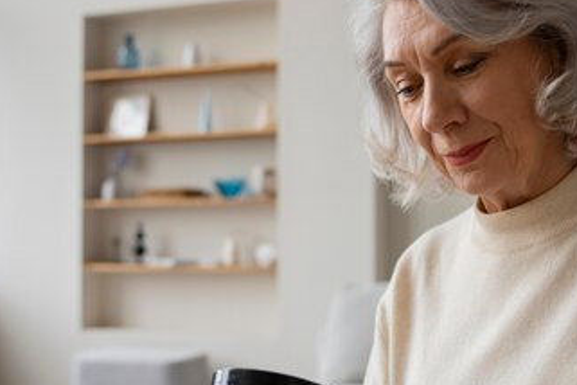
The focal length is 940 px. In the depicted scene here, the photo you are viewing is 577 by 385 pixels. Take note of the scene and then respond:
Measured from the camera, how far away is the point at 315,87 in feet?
16.8

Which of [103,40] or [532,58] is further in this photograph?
[103,40]

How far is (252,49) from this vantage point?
5.58 meters

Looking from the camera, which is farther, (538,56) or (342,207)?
(342,207)

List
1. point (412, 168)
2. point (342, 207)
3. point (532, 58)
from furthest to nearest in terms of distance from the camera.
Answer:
point (342, 207), point (412, 168), point (532, 58)

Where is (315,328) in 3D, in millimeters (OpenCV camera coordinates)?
(146, 737, 5063)

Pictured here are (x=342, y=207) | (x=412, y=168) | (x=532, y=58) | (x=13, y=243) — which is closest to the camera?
(x=532, y=58)

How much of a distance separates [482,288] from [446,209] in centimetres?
368

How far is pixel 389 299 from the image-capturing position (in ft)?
4.74

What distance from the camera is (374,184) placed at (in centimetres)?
495

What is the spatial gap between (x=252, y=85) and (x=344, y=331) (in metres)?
2.02

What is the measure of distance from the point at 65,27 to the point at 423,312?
193 inches

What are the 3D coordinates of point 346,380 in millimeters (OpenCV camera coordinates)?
(244, 801, 3954)

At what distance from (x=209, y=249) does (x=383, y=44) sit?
442 cm

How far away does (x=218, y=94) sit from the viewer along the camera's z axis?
564 centimetres

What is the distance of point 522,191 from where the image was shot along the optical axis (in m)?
1.29

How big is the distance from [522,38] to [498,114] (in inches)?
4.2

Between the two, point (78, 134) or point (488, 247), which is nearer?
point (488, 247)

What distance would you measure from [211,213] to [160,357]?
1040 millimetres

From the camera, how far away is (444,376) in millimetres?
1274

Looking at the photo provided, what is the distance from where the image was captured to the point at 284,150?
17.0 ft

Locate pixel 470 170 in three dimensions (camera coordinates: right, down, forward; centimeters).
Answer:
(25, -3, 129)

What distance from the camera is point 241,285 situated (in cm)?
560
